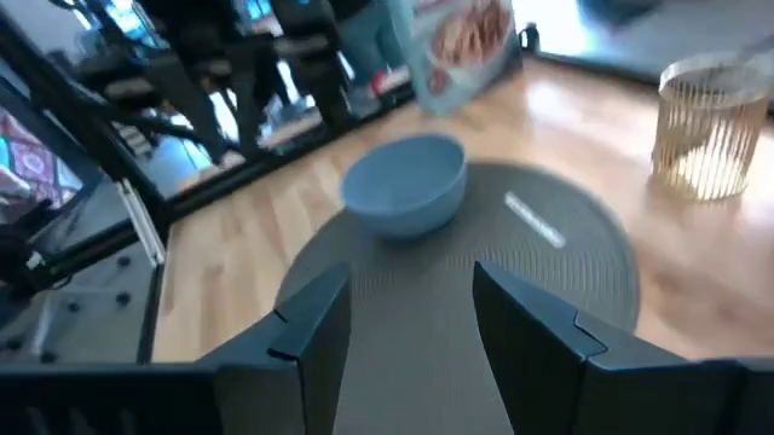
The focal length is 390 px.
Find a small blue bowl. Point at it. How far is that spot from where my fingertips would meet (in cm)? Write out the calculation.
Where the fingertips would meet: at (424, 284), depth ~ 10.9 cm
Small blue bowl: at (405, 181), depth ~ 51.3 cm
Forward = object depth - fingertip depth = 51.3 - 10.9 = 40.4 cm
Right of the fingertips ~ 1.4 cm
Down from the fingertips ~ -6.5 cm
Distance = sqrt(forward**2 + right**2 + down**2) = sqrt(40.4**2 + 1.4**2 + (-6.5)**2) = 40.9 cm
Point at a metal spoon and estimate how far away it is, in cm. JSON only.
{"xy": [531, 220], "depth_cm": 42.5}
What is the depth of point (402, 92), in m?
0.756
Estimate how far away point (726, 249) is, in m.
0.326
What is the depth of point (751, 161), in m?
0.356
